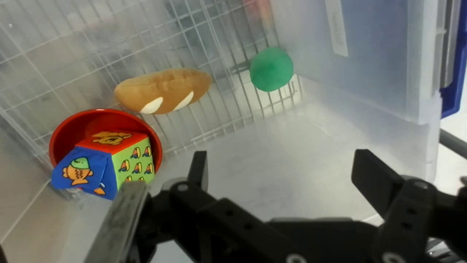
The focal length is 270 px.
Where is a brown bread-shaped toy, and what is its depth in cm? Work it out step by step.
Pixel: (163, 90)
Opposite edges: (118, 102), (211, 81)
Size in pixels = √((211 − 118)² + (102 − 81)²) = 95 px
True size ≈ 14.1 cm
Depth = focal length × true size ÷ size in pixels = 270 × 14.1 ÷ 95 = 40.1 cm
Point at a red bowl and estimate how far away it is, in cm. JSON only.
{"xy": [54, 145], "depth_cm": 39.3}
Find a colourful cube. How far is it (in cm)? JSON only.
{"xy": [132, 160], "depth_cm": 39.6}
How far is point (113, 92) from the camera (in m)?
0.43
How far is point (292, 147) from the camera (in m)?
0.45
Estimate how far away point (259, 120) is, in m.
0.51
